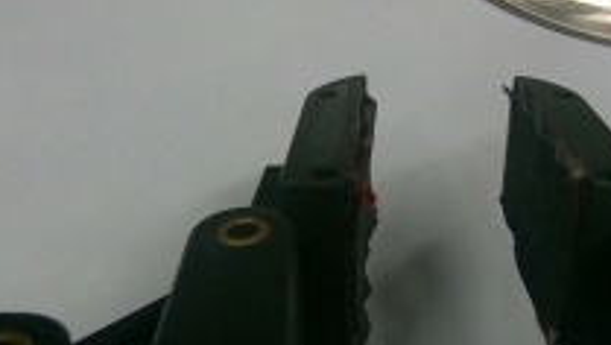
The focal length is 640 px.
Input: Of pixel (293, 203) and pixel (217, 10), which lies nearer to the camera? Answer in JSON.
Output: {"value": "pixel (293, 203)"}
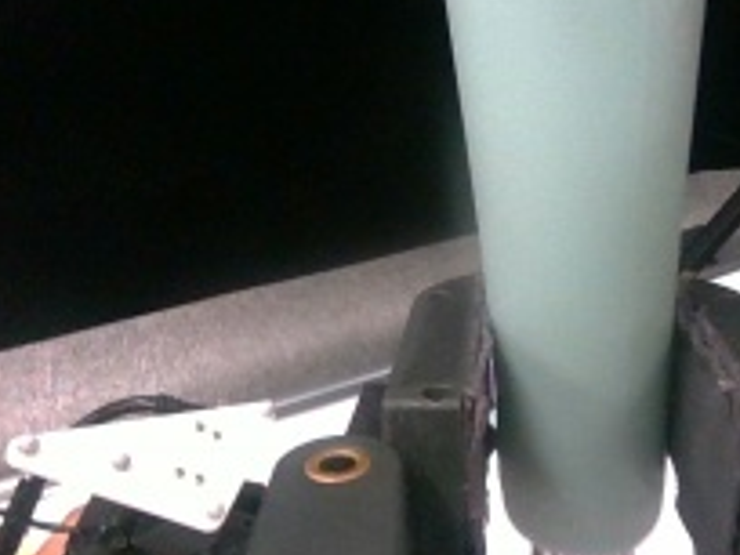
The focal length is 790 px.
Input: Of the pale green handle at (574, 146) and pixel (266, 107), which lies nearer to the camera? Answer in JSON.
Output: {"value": "pale green handle at (574, 146)"}
